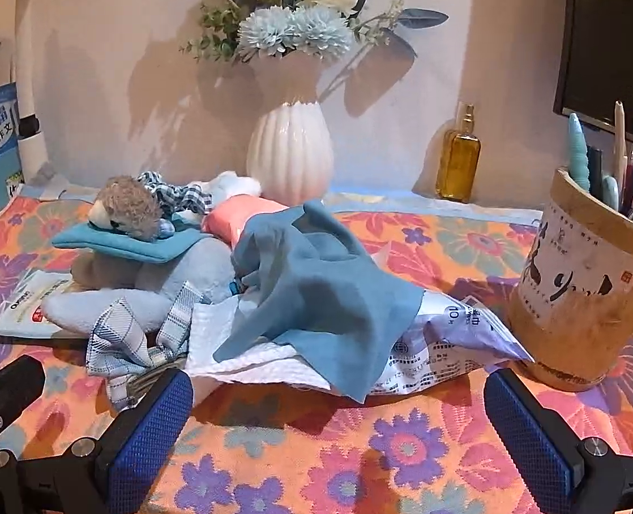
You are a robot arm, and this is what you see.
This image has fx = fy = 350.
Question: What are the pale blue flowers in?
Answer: The pale blue flowers are in a white ribbed vase.

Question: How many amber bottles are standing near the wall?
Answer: There is one amber bottle near the wall.

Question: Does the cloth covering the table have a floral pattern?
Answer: Yes, it does.

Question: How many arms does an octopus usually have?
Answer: An octopus usually has eight arms.

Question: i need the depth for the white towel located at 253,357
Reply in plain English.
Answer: I'd estimate 139 mm.

